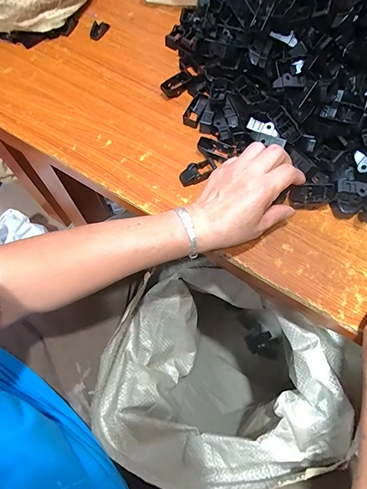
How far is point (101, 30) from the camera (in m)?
0.553
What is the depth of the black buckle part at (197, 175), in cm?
44.3
